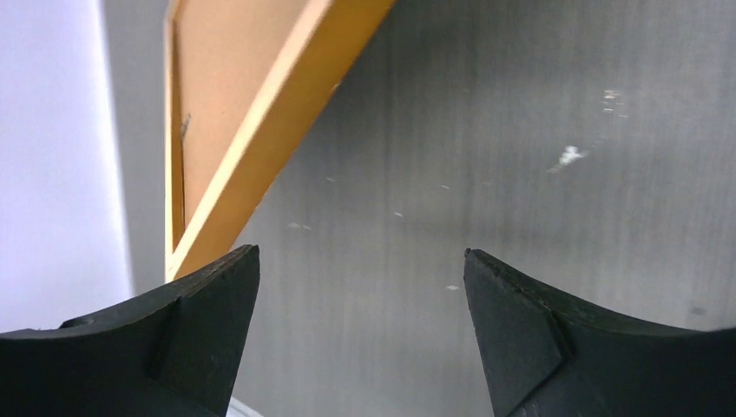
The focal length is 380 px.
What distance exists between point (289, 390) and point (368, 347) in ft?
0.423

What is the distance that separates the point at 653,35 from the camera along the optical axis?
0.193m

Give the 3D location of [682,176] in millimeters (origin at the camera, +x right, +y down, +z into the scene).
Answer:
(166, -18, 195)

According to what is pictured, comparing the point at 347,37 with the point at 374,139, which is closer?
the point at 347,37

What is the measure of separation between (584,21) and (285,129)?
180 millimetres

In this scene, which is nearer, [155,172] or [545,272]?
[545,272]

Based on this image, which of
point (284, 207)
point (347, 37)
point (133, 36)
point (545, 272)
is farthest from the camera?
point (133, 36)

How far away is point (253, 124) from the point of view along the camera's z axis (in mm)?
148

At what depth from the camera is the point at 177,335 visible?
0.085m

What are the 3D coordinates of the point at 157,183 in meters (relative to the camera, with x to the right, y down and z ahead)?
(-0.268, -0.035, 0.475)

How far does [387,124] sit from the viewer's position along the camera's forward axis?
28.4cm

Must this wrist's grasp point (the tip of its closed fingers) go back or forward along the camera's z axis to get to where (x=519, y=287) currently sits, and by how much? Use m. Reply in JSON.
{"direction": "back", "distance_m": 0.050}

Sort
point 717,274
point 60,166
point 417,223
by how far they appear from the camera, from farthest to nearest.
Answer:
point 60,166, point 417,223, point 717,274

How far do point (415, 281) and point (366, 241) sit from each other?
52 millimetres

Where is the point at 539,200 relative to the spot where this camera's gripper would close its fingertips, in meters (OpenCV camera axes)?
(0.111, -0.025, 0.086)

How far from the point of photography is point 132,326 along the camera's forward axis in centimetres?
7.1

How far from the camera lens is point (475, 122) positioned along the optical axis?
24.9cm

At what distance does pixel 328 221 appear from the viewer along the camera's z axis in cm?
33.1

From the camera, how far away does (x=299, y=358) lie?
14.96 inches

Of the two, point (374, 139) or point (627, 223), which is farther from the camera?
point (374, 139)

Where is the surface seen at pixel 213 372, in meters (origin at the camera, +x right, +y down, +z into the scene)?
(-0.044, 0.046, 0.105)

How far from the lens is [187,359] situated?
0.294 feet

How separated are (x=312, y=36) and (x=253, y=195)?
3.03 inches

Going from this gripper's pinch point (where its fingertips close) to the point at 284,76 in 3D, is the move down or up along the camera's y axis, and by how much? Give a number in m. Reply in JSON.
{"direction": "up", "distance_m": 0.066}

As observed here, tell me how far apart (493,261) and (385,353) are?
222mm

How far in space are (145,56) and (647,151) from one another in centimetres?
50.8

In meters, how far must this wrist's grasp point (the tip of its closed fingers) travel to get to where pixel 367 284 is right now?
0.175
